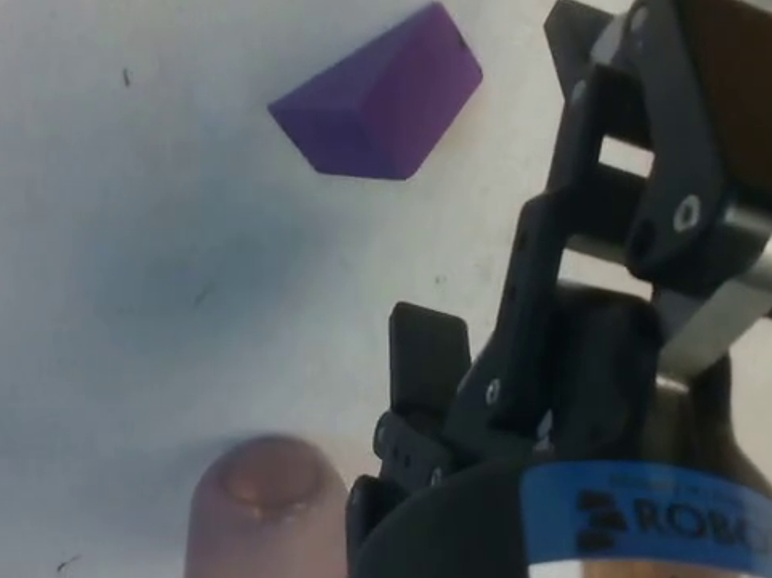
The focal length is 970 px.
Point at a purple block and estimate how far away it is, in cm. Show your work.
Location: (371, 116)
Endpoints: (308, 160), (473, 57)
Size in pixels = √((473 − 308)² + (160 − 57)²) = 195 px
True size ≈ 5.7 cm
Distance = focal length × true size / size in pixels = 970 × 5.7 / 195 = 28.4 cm
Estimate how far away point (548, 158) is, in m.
0.307
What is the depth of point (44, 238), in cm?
31.5
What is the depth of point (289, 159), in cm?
30.1
